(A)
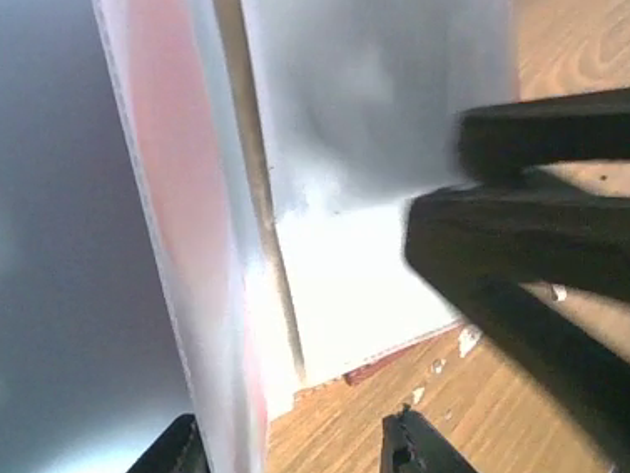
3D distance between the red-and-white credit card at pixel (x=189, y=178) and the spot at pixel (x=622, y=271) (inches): 2.4
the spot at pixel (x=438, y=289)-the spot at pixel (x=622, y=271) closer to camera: spot at pixel (x=622, y=271)
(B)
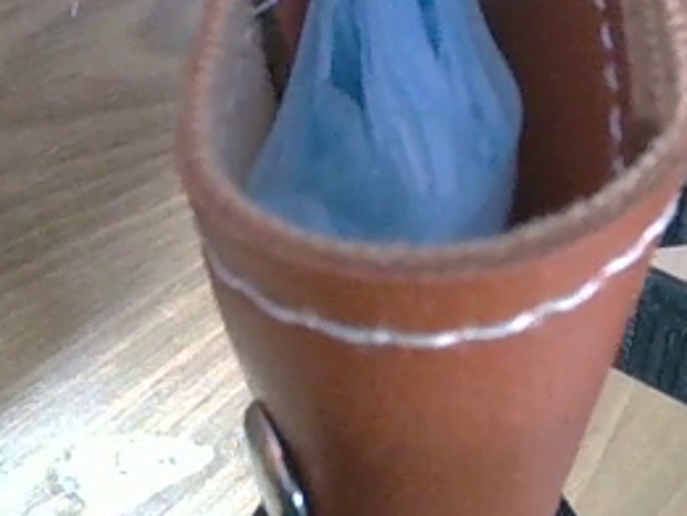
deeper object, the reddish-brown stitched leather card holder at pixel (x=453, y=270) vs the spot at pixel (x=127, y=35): spot at pixel (x=127, y=35)
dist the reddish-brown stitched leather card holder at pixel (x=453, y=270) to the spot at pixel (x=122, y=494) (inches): 6.0
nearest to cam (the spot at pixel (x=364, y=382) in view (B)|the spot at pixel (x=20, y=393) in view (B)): spot at pixel (x=364, y=382) in view (B)
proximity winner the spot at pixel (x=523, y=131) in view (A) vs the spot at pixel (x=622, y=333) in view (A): spot at pixel (x=523, y=131) in view (A)
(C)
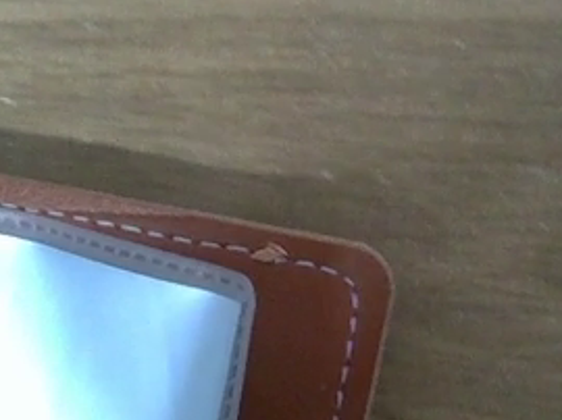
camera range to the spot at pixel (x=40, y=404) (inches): 3.6
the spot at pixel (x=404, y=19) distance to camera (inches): 3.7
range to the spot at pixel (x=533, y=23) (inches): 3.6
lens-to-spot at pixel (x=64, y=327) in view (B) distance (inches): 6.9
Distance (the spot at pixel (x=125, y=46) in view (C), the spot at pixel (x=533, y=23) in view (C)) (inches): 1.9
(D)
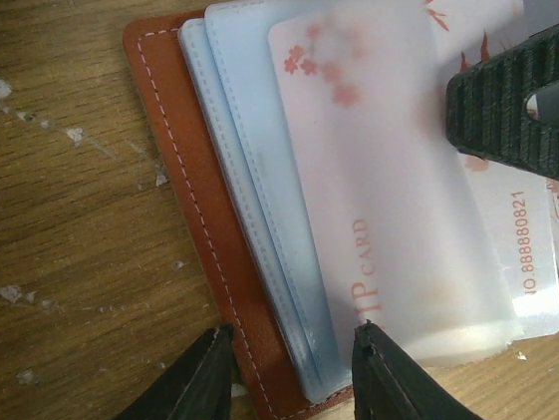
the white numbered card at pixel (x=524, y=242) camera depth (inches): 3.6
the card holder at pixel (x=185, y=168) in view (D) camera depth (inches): 3.6
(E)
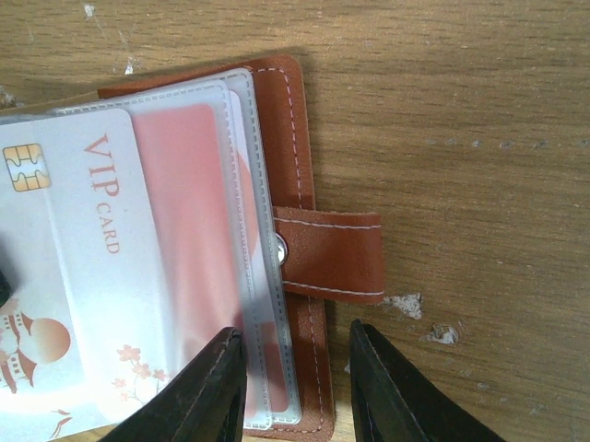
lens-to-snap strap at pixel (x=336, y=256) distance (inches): 3.3
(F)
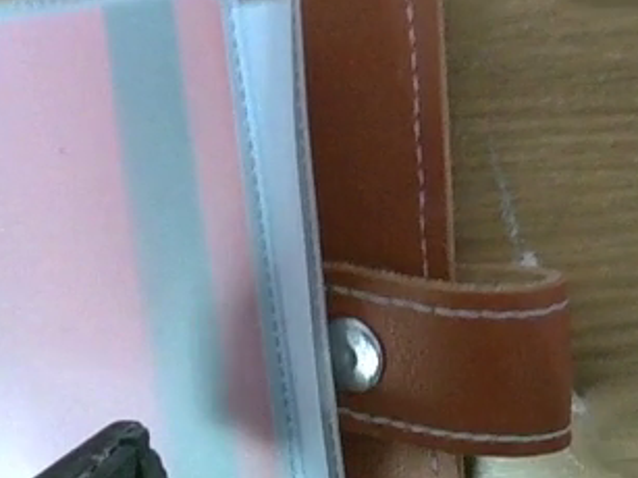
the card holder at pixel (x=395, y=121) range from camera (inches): 3.9
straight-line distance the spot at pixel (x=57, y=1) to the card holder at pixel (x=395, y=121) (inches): 1.8
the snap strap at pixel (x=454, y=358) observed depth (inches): 3.8
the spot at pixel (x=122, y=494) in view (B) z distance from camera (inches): 7.2
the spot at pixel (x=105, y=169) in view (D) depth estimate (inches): 3.7
